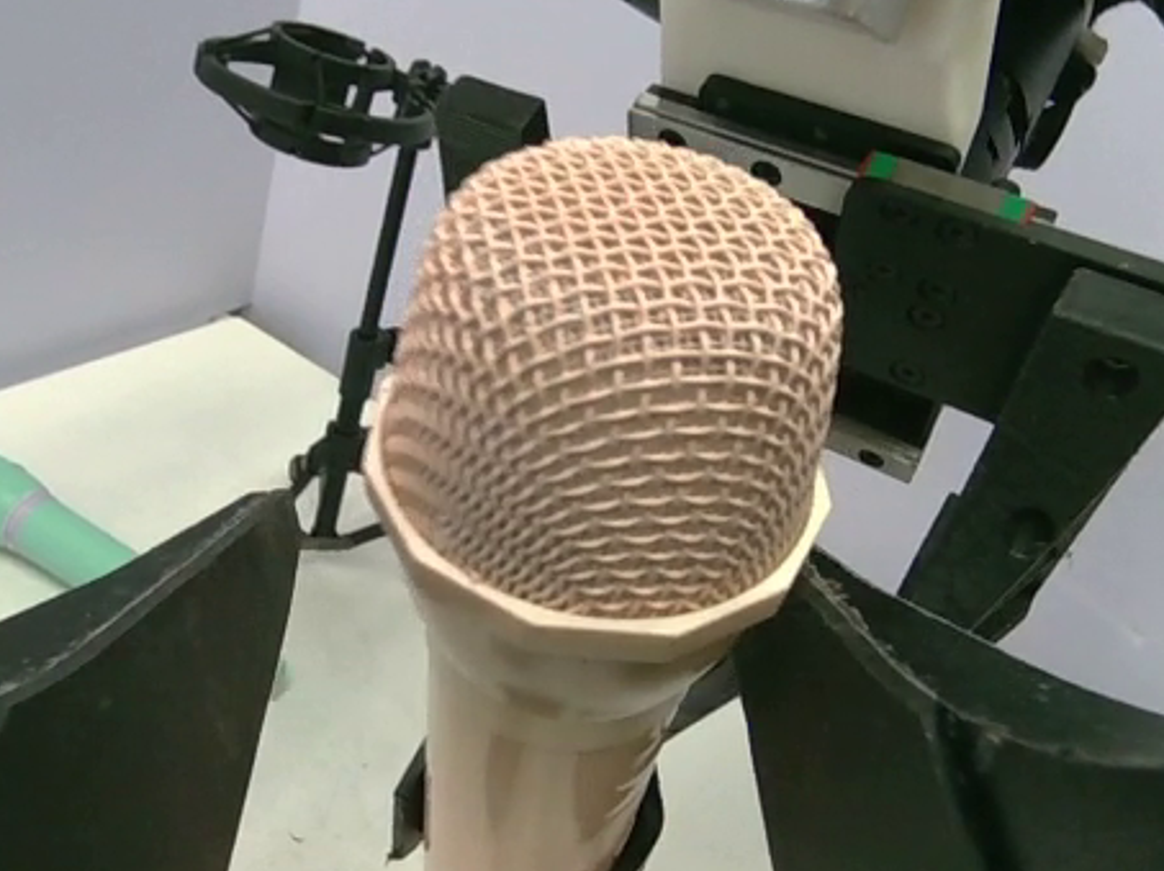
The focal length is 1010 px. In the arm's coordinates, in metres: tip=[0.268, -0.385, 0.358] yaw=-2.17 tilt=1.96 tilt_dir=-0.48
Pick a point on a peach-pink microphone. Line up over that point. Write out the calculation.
Peach-pink microphone: pixel (607, 394)
Going straight down, the gripper lands: below the image
Gap right in the image ~ -0.001 m
Gap up in the image ~ -0.045 m (measured parallel to the ground, though from here the point appears above the landing spot)
Image right, in the arm's axes = (cos(yaw), sin(yaw)) = (cos(-2.17), sin(-2.17)) = (-0.564, -0.826)
Image up, in the arm's axes = (-sin(yaw), cos(yaw)) = (0.826, -0.564)
Move = gap right * image right + gap up * image up = -0.001 * (-0.564, -0.826) + (-0.045) * (0.826, -0.564) = (-0.037, 0.026) m
Target = tip + move = (0.268, -0.385) + (-0.037, 0.026) = (0.231, -0.359) m
Length of the move = sqrt((-0.037)**2 + 0.026**2) = 0.045 m
Lined up before moving (within 0.02 m)? 0.045 >= 0.02, so no
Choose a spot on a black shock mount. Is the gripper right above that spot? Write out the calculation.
Black shock mount: pixel (325, 86)
Going straight down, the gripper lands: below the image
Gap right in the image ~ -0.082 m
Gap up in the image ~ 0.272 m
Image right, in the arm's axes = (cos(yaw), sin(yaw)) = (cos(-2.17), sin(-2.17)) = (-0.564, -0.826)
Image up, in the arm's axes = (-sin(yaw), cos(yaw)) = (0.826, -0.564)
Move = gap right * image right + gap up * image up = -0.082 * (-0.564, -0.826) + 0.272 * (0.826, -0.564) = (0.271, -0.086) m
Target = tip + move = (0.268, -0.385) + (0.271, -0.086) = (0.539, -0.471) m
Length of the move = sqrt(0.271**2 + (-0.086)**2) = 0.284 m
Lined up (within 0.02 m)? 0.284 >= 0.02, so no
